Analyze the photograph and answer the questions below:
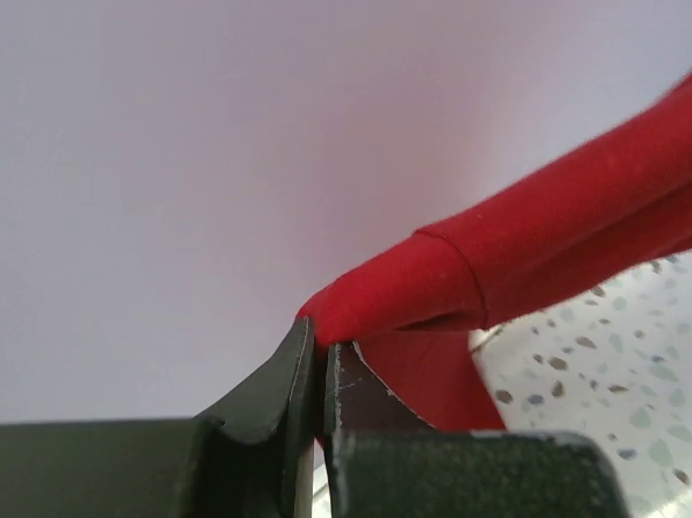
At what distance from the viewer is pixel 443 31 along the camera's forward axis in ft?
1.06

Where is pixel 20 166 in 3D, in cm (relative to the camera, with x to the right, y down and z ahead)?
(-16.1, -4.6, 22.2)

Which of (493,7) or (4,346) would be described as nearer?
(4,346)

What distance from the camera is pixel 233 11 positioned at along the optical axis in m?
0.24

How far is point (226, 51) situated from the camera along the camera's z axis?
25.0 cm

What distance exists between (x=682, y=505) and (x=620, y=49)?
43.5 centimetres

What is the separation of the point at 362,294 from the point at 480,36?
299mm

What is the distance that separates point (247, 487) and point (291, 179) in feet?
0.90

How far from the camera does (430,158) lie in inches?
14.79

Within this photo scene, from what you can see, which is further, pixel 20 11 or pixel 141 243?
pixel 141 243

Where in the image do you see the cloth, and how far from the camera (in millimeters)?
[528,240], 130 millimeters

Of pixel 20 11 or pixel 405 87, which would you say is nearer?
pixel 20 11

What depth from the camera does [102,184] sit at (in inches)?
9.65

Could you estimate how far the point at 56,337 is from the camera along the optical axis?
0.881 feet

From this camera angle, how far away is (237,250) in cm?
31.2

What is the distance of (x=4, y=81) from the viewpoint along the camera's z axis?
20.7 cm

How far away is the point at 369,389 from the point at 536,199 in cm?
8.0

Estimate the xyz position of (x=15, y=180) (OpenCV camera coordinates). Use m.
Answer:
(-0.164, -0.039, 0.224)
